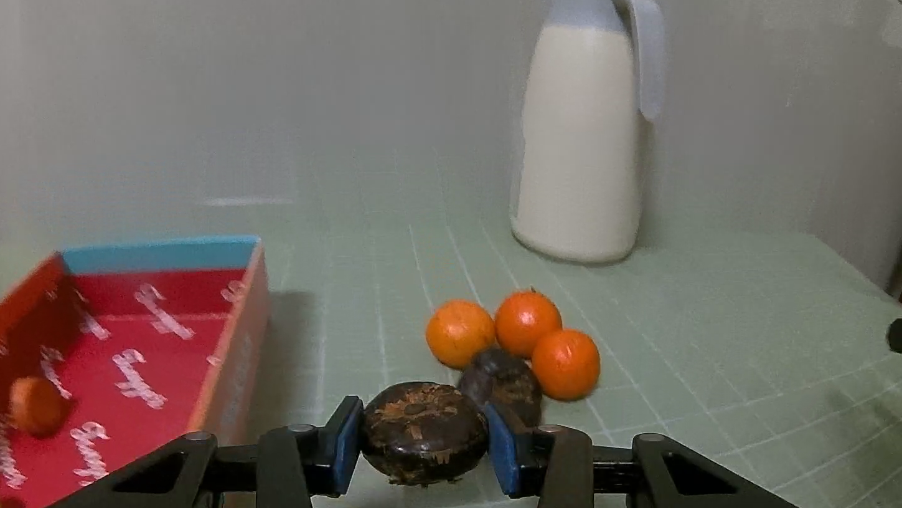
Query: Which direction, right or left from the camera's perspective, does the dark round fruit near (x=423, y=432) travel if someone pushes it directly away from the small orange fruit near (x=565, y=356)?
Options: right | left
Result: left
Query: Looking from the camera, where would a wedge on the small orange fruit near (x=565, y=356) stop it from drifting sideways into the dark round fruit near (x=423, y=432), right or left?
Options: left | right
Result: left
